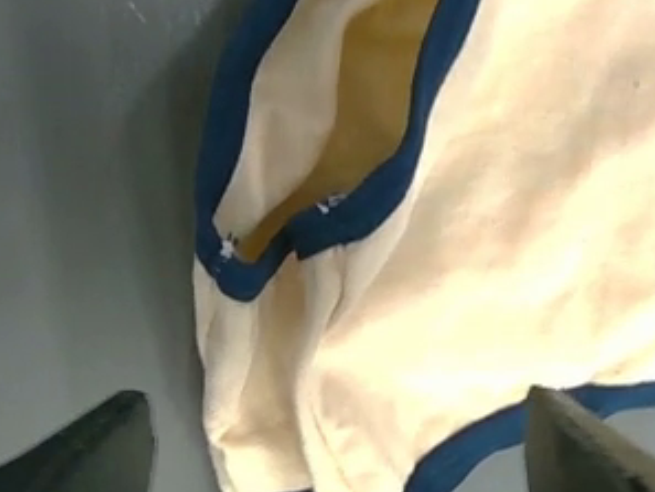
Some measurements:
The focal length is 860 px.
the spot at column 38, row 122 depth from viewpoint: 15.9 cm.
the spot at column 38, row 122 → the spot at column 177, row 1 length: 3.4 cm.
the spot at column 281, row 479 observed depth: 19.6 cm.
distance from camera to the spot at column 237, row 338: 17.3 cm.
